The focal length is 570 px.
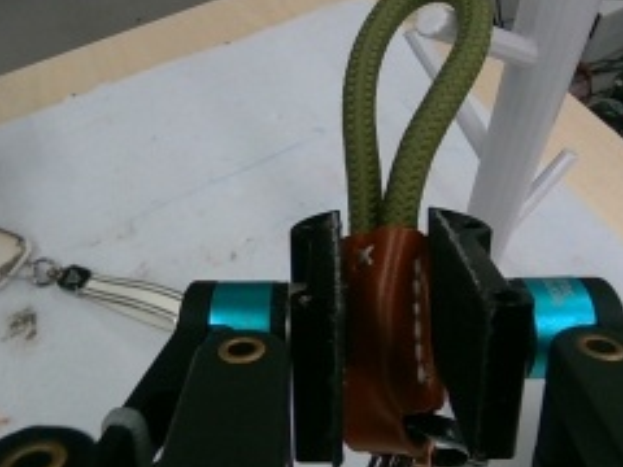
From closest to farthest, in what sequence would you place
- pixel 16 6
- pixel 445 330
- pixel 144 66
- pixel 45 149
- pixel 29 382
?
pixel 445 330
pixel 29 382
pixel 45 149
pixel 144 66
pixel 16 6

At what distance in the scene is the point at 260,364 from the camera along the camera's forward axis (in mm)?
66

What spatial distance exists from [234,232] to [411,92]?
0.174m

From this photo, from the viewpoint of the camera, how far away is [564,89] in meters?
0.164

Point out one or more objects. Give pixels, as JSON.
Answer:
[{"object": "olive-green cord-loop keychain", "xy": [411, 149]}]

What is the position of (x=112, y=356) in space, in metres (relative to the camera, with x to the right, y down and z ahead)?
(-0.111, 0.069, 0.317)

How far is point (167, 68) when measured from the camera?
0.453 meters

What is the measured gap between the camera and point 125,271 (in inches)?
13.71

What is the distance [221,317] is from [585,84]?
145.0cm

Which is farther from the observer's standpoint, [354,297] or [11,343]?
[11,343]

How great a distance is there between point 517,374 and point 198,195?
32.3 cm

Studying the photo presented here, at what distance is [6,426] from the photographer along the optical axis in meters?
0.298

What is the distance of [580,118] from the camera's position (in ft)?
1.388

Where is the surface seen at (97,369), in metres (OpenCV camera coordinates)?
(-0.118, 0.075, 0.313)

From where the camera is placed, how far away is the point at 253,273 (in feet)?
1.121

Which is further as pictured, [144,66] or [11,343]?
[144,66]

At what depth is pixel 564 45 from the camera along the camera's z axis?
149 mm
